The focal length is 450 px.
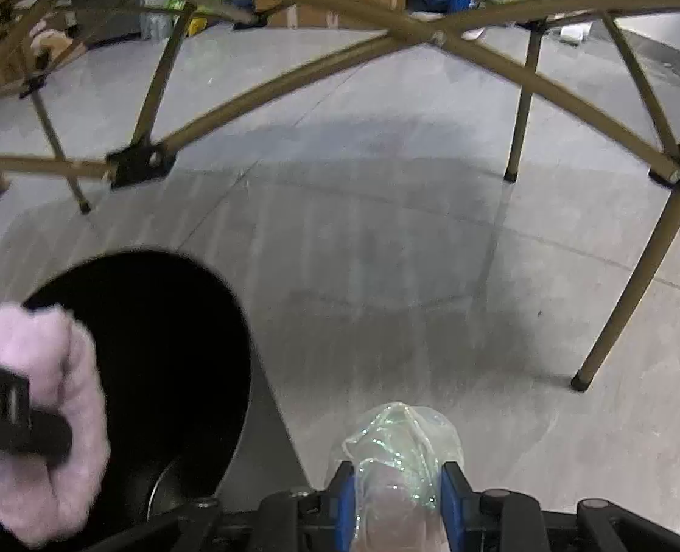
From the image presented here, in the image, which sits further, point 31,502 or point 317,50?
point 317,50

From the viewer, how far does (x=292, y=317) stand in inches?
22.91

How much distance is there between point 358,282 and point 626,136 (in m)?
0.417

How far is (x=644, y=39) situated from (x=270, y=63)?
1.573 m

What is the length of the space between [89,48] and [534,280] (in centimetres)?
257.4

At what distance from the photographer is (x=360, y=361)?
528mm

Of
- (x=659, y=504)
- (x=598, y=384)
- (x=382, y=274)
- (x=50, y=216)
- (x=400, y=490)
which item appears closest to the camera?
(x=400, y=490)

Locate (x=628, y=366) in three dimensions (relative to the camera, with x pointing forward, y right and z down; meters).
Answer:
(0.489, 0.370, 0.104)

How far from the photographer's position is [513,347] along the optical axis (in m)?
0.524

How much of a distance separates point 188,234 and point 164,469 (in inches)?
15.65

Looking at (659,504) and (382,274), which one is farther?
(382,274)

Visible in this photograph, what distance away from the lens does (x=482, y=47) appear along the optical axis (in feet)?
0.723

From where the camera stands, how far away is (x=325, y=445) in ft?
1.507

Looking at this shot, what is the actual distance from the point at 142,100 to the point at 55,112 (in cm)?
47.0

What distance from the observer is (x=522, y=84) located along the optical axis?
0.760ft

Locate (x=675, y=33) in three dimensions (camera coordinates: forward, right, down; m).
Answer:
(1.374, 1.372, -1.179)

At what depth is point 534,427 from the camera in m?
0.450

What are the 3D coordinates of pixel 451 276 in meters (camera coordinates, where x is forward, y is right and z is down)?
(0.612, 0.152, -0.002)

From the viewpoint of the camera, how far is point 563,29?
142.9 centimetres

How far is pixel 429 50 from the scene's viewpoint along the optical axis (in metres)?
1.285

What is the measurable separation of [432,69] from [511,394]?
99.0 cm

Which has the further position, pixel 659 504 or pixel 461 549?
pixel 659 504

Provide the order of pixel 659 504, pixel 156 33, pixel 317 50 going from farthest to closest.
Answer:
pixel 156 33
pixel 317 50
pixel 659 504
